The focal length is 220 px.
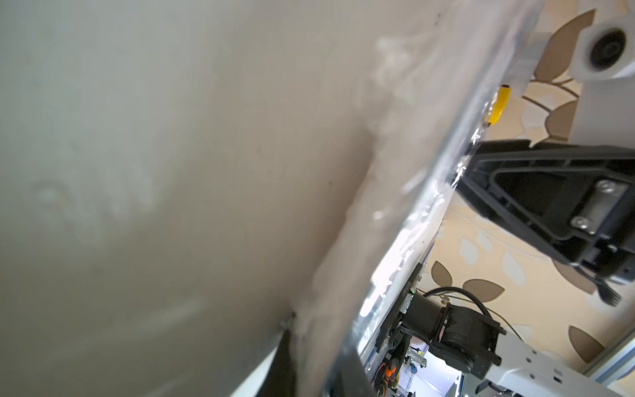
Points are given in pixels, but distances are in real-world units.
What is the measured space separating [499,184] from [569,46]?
49.9cm

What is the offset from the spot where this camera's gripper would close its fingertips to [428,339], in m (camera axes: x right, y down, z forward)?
(0.195, 0.182, 0.292)

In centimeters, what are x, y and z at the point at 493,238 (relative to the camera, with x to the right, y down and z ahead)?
(45.9, 10.0, 57.6)

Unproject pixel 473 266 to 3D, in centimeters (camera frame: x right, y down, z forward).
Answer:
(44.2, 18.4, 62.6)

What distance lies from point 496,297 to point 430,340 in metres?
0.374

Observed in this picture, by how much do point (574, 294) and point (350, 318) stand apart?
0.736 meters

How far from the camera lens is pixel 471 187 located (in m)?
0.166

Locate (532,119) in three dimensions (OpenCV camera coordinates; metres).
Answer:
(0.463, -0.157, 0.474)

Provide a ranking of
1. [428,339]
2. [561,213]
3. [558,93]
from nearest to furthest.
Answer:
1. [561,213]
2. [428,339]
3. [558,93]

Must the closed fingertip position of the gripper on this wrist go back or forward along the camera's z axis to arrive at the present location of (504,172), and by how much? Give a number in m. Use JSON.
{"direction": "forward", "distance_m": 0.065}

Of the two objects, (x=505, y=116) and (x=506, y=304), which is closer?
(x=505, y=116)

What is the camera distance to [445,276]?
682mm

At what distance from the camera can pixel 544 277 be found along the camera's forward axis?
0.531 m

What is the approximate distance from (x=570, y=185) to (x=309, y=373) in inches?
7.70

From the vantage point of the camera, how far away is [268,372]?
63 mm

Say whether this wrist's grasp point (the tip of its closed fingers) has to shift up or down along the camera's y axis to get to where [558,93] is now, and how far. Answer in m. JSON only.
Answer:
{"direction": "up", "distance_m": 0.245}

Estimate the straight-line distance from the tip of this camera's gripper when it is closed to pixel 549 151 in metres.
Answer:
0.179

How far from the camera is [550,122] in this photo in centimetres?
45.9

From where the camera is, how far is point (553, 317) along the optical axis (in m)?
0.541

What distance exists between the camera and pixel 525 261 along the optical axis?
0.547 m

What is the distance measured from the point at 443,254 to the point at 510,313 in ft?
0.678

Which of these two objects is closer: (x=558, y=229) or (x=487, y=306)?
(x=558, y=229)

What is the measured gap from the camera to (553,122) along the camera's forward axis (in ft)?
1.497

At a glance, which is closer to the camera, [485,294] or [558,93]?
[558,93]

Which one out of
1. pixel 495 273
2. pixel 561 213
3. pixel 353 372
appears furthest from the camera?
pixel 495 273

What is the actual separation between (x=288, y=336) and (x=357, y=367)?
0.025 meters

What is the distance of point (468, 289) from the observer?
0.650 m
